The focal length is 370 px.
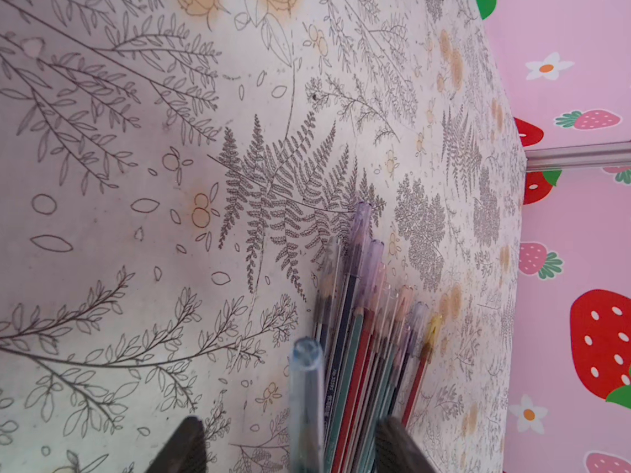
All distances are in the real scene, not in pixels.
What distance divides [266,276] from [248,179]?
0.045m

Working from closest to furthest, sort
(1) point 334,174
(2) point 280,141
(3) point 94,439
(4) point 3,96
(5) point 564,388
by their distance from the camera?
(4) point 3,96
(3) point 94,439
(2) point 280,141
(1) point 334,174
(5) point 564,388

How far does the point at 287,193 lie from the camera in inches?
7.56

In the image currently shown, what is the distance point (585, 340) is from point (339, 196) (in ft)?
2.250

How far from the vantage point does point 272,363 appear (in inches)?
7.40

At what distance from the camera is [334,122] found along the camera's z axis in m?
0.224

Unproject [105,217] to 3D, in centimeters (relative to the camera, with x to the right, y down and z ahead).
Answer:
(-7.1, -0.6, 12.0)

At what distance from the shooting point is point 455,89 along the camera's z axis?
0.404 m

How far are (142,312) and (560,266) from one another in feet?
2.659

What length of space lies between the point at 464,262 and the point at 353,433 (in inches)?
10.73

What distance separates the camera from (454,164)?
0.410 m

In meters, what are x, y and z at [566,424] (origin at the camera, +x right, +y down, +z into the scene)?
(0.436, 0.305, 0.686)

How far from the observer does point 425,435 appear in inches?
14.30

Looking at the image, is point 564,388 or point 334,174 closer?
point 334,174

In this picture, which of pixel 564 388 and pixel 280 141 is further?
pixel 564 388

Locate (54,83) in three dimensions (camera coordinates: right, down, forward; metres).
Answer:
(-0.079, -0.044, 0.106)

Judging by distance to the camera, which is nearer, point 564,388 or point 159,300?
point 159,300

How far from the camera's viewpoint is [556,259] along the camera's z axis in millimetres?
749

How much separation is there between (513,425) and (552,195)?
0.427 metres

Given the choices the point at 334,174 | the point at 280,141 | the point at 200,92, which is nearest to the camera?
the point at 200,92

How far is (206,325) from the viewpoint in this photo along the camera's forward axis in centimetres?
15.5

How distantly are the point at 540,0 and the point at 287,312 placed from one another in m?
0.515

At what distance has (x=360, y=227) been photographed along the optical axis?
0.789 ft
